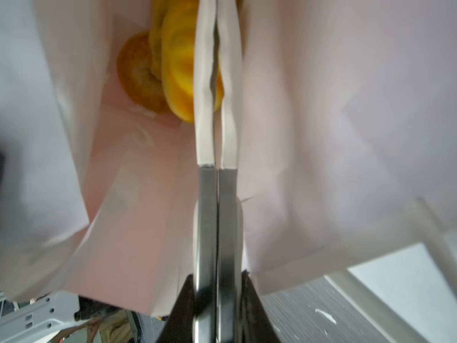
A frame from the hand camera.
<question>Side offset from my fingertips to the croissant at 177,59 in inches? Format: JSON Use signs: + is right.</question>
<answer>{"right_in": -1.0}</answer>
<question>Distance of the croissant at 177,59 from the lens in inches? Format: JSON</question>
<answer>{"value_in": 5.1}</answer>
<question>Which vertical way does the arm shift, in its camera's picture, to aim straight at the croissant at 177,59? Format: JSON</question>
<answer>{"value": "up"}</answer>
